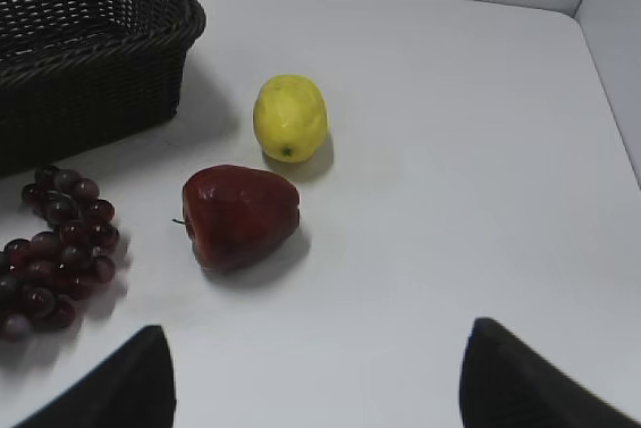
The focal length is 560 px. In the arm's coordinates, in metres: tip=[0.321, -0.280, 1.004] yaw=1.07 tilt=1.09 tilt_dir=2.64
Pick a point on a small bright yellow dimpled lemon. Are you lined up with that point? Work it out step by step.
Small bright yellow dimpled lemon: pixel (292, 117)
Spot straight below the gripper: below the image
Offset right in the image ≈ -0.017 m
Offset up in the image ≈ 0.291 m
Image right, in the arm's axes = (cos(yaw), sin(yaw)) = (cos(1.07), sin(1.07)) = (0.480, 0.877)
Image up, in the arm's axes = (-sin(yaw), cos(yaw)) = (-0.877, 0.480)
Move = offset right · image right + offset up · image up = -0.017 · (0.480, 0.877) + 0.291 · (-0.877, 0.480) = (-0.263, 0.125) m
Goal = tip + move = (0.321, -0.280) + (-0.263, 0.125) = (0.058, -0.155) m
Distance to move = √((-0.263)² + 0.125²) = 0.291 m
Lined up (within 0.02 m)? 0.291 ≥ 0.02, so no
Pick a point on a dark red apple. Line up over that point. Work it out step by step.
Dark red apple: pixel (239, 217)
Spot straight below the gripper: below the image
Offset right in the image ≈ -0.049 m
Offset up in the image ≈ 0.187 m
Image right, in the arm's axes = (cos(yaw), sin(yaw)) = (cos(1.07), sin(1.07)) = (0.480, 0.877)
Image up, in the arm's axes = (-sin(yaw), cos(yaw)) = (-0.877, 0.480)
Move = offset right · image right + offset up · image up = -0.049 · (0.480, 0.877) + 0.187 · (-0.877, 0.480) = (-0.188, 0.047) m
Goal = tip + move = (0.321, -0.280) + (-0.188, 0.047) = (0.133, -0.233) m
Distance to move = √((-0.188)² + 0.047²) = 0.194 m
Lined up before the move (within 0.02 m)? 0.194 ≥ 0.02, so no
